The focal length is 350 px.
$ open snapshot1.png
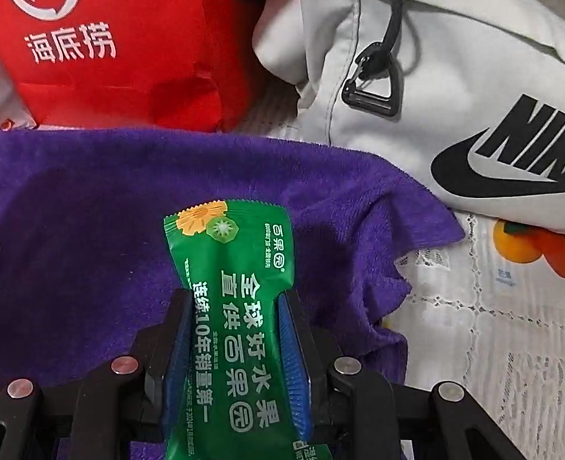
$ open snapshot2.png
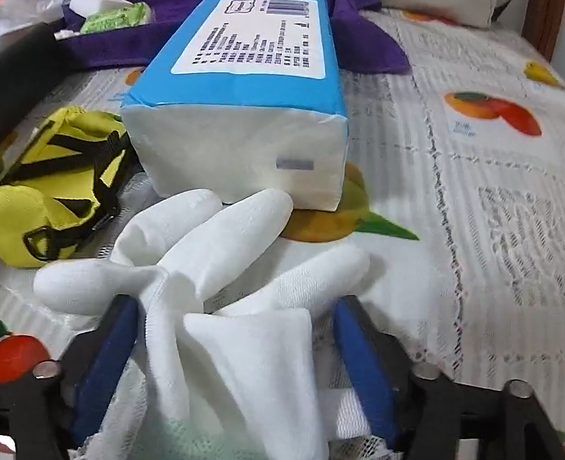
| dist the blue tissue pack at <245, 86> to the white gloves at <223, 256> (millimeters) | 63 |
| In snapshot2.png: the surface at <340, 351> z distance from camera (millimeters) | 110 |
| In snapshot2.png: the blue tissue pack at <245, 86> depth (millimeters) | 122 |
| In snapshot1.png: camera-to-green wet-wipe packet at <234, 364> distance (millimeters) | 104 |
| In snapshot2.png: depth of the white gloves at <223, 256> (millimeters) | 120 |
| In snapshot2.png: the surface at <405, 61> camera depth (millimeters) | 251 |
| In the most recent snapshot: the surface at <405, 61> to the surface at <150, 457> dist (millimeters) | 301 |
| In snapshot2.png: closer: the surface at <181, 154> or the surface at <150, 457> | surface at <150, 457> |
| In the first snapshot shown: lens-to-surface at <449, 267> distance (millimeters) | 196 |
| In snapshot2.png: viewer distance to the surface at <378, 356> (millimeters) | 85 |
